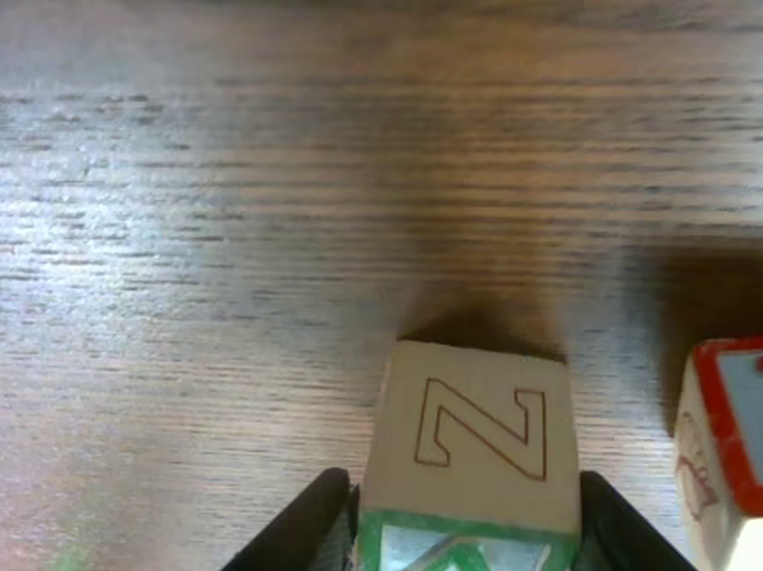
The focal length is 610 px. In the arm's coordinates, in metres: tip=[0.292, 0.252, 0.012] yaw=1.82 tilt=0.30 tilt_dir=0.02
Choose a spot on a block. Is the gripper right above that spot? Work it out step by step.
Block: at (470, 505)
Where the gripper would land: (456, 501)
Offset right in the picture ~ 0.002 m
Offset up in the picture ~ 0.015 m
Picture right, in the arm's axes = (cos(yaw), sin(yaw)) = (cos(1.82), sin(1.82)) = (-0.247, 0.969)
Picture up, in the arm's axes = (-sin(yaw), cos(yaw)) = (-0.969, -0.247)
Move = offset right * picture right + offset up * picture up = 0.002 * (-0.247, 0.969) + 0.015 * (-0.969, -0.247) = (-0.015, -0.002) m
Goal = tip + move = (0.292, 0.252) + (-0.015, -0.002) = (0.277, 0.250) m
Length of the move = sqrt((-0.015)**2 + (-0.002)**2) = 0.015 m
Lined up (within 0.02 m)? 0.015 < 0.02, so yes
